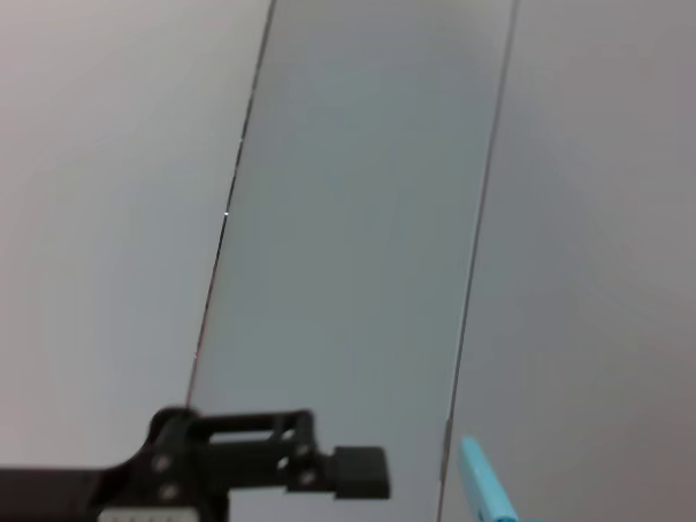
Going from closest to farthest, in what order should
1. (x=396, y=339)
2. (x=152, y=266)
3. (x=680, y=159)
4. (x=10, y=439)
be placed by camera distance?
(x=680, y=159) < (x=396, y=339) < (x=10, y=439) < (x=152, y=266)

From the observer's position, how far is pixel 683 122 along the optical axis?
48.5cm

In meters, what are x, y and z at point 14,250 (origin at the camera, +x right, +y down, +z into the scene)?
(-0.338, -0.011, 0.714)

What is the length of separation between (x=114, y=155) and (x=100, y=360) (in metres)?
0.229

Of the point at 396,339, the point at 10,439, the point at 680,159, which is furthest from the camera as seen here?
the point at 10,439

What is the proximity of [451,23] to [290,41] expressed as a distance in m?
0.270

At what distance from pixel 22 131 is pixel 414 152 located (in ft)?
1.313

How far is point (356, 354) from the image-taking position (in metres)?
0.658

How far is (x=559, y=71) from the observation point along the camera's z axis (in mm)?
570

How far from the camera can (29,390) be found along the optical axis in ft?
2.377

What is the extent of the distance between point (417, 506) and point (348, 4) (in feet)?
1.821

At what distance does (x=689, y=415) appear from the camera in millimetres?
435

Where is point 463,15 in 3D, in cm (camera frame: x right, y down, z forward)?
(10.9, -23.4, 66.7)

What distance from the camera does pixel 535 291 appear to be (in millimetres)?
534

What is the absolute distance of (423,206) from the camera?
2.100ft

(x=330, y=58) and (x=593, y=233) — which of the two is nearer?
(x=593, y=233)

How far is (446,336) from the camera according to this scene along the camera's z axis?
585 mm

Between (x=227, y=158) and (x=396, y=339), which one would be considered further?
(x=227, y=158)

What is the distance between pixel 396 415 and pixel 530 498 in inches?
5.61

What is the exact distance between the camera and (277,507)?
0.690 metres

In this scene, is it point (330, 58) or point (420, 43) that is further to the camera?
point (330, 58)

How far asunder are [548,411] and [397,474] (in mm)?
151

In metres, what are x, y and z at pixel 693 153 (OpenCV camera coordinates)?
(0.233, -0.073, 0.474)
